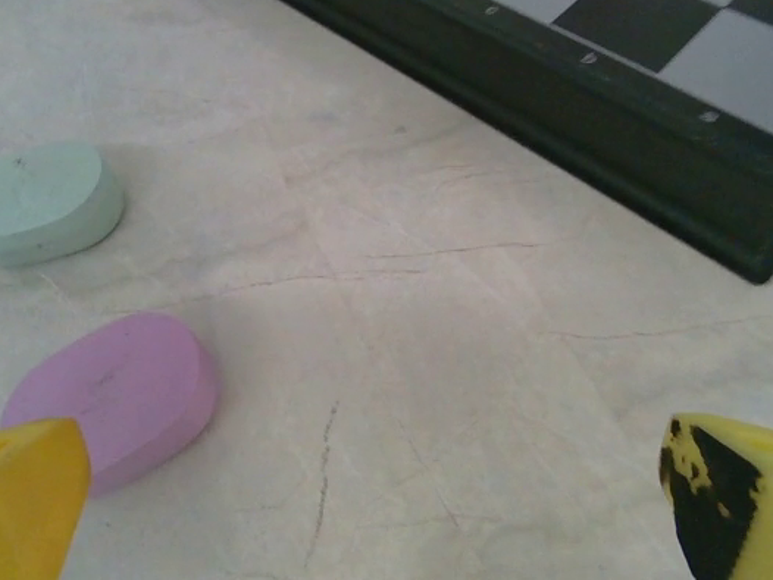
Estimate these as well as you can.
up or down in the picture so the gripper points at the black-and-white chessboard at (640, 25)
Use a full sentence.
To face the black-and-white chessboard at (640, 25) head-on, the arm should shift in its camera frame up.
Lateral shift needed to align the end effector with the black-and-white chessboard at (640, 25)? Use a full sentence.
The left-right offset of the black-and-white chessboard at (640, 25) with respect to the end effector is 89 mm right.
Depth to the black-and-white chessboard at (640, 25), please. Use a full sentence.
Seen from the camera, the black-and-white chessboard at (640, 25) lies at a depth of 190 mm.
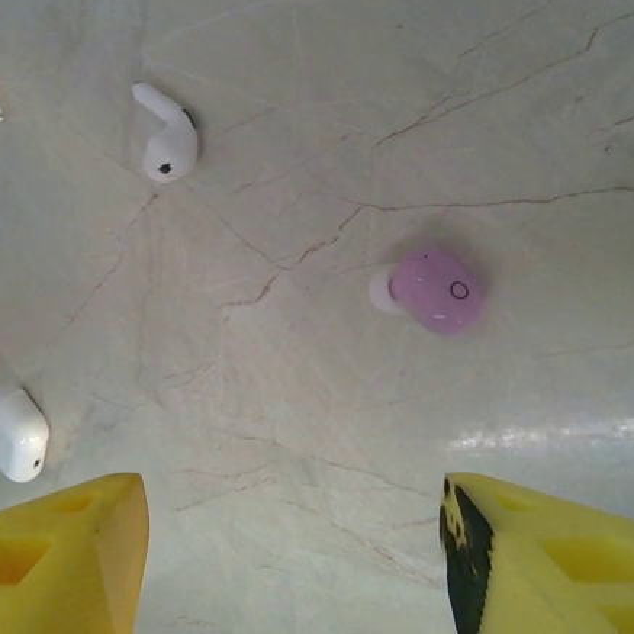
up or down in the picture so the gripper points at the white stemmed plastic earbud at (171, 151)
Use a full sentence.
To face the white stemmed plastic earbud at (171, 151) head-on, the arm should shift in its camera frame up.
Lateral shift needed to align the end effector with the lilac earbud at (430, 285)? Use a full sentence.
The left-right offset of the lilac earbud at (430, 285) with respect to the end effector is 31 mm right.
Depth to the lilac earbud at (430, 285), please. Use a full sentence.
Seen from the camera, the lilac earbud at (430, 285) lies at a depth of 125 mm.
